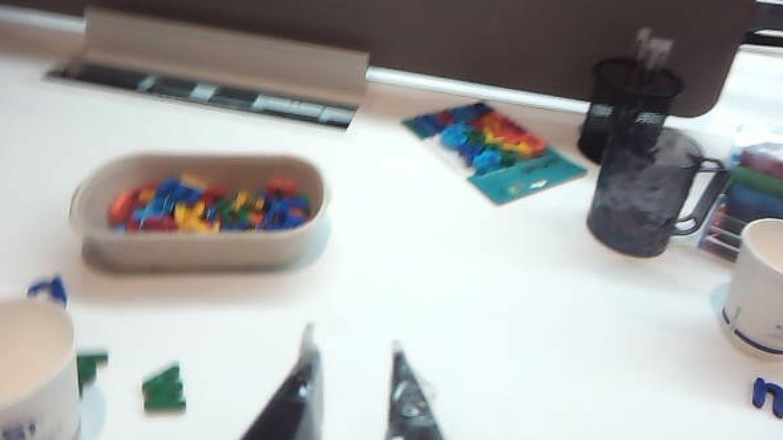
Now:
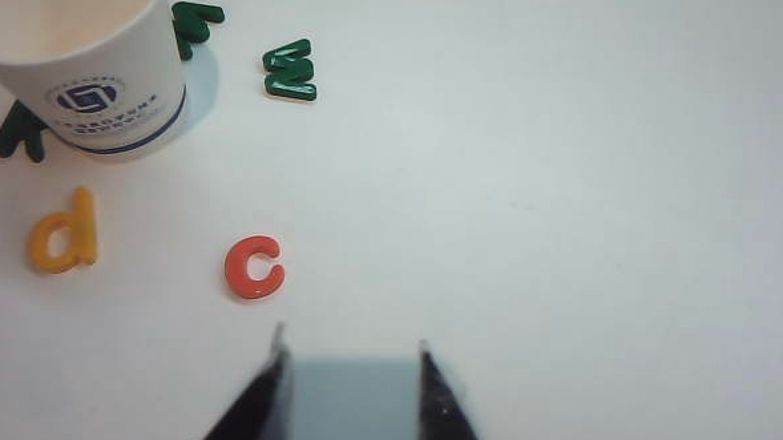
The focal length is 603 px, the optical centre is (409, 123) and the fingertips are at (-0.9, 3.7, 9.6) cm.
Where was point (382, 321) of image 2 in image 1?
out of view
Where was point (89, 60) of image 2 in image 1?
[21, 406]
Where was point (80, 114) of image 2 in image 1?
out of view
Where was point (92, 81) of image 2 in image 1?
[21, 423]
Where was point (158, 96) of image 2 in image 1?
[63, 429]
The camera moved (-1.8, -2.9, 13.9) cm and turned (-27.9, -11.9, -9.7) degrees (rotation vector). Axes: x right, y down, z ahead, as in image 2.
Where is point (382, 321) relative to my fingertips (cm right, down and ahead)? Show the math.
Match in image 1: out of view, so can't triangulate
Depth ≈ 23.4 cm
Right of the camera = (x − centre x) × depth / focal length = (382 − 409) × 23.4 / 603 = -1.0 cm
Down from the camera = (y − centre y) × depth / focal length = (321 − 123) × 23.4 / 603 = 7.7 cm
Offset = (right, down, depth) − fingertips = (-1.0, 7.7, 23.4) − (-0.9, 3.7, 9.6) = (-0.1, 4.0, 13.8) cm
If I closed now, would that point be between the fingertips? no
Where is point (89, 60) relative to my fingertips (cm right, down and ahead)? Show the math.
Match in image 1: (21, 406)
Lens distortion: small
Without the rotation = (21, 406) rotated by (27.9, 11.9, 9.7) degrees = (188, 36)
Parallax in x = 188 − 89 = 99 px
Pixels from centre = 188 − 409 = -221 px
Depth = (focal length × move right − pixels from centre × move ahead) / parallax = (603 × (-1.8) − (-221) × 13.9) / 99 = (-1085.4 − (-3071.9)) / 99 = 1986.5 / 99 = 20.1 cm
Right of the camera = (x − centre x) × depth / focal length = (89 − 409) × 20.1 / 603 = -10.7 cm
Down from the camera = (y − centre y) × depth / focal length = (60 − 123) × 20.1 / 603 = -2.1 cm
Offset = (right, down, depth) − fingertips = (-10.7, -2.1, 20.1) − (-0.9, 3.7, 9.6) = (-9.8, -5.8, 10.5) cm
If I closed now, would that point be between the fingertips? no
